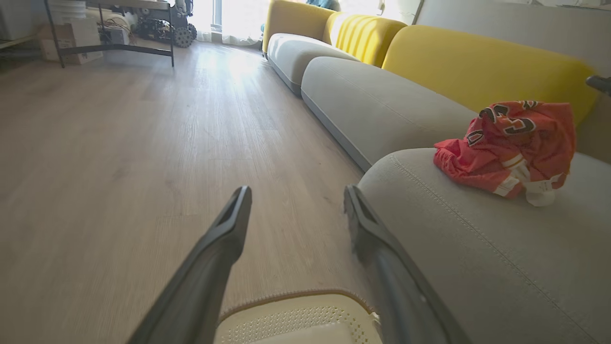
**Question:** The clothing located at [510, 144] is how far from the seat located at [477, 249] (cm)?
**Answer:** 20.5 centimeters

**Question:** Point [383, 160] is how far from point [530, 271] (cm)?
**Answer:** 35.4 centimeters

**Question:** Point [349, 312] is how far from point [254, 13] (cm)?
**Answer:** 416.7 centimeters

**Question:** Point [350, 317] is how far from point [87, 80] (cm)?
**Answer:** 202.6 centimeters

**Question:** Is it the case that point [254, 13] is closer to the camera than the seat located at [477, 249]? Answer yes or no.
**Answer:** no

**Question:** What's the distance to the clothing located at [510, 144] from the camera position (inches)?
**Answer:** 15.9 inches

